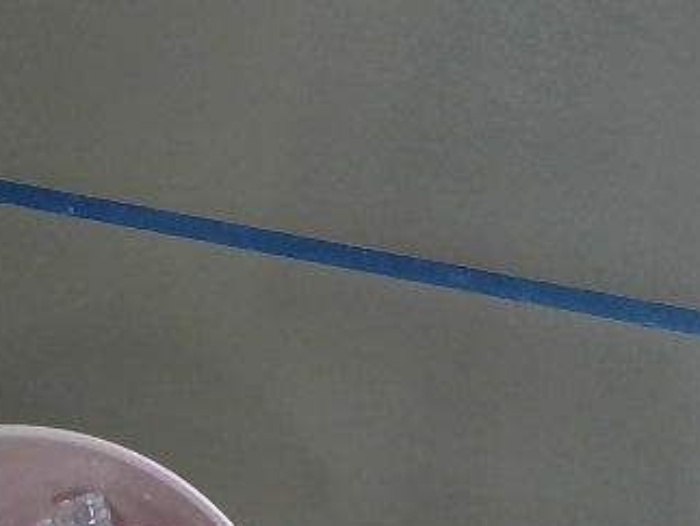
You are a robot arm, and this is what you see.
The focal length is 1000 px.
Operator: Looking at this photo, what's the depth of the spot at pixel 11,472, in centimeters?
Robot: 34.9cm.
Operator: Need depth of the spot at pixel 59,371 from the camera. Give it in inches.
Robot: 16.6in.
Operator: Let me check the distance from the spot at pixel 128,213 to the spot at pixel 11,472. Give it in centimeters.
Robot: 12.8cm.
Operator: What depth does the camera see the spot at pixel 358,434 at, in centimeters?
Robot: 40.5cm.
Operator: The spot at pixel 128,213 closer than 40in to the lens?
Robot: Yes.
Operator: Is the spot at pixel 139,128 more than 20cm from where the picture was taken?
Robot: Yes.
